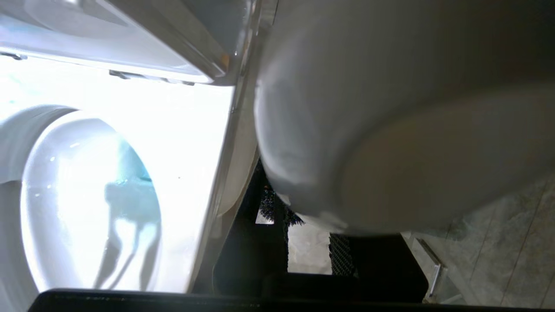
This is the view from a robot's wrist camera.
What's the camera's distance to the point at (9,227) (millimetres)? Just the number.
426

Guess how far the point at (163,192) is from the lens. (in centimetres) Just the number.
33.7

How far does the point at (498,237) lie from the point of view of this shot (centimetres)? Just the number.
64.7

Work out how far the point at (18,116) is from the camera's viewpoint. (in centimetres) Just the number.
35.7

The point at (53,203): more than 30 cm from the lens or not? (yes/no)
yes

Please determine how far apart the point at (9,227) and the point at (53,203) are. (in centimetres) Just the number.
6.4

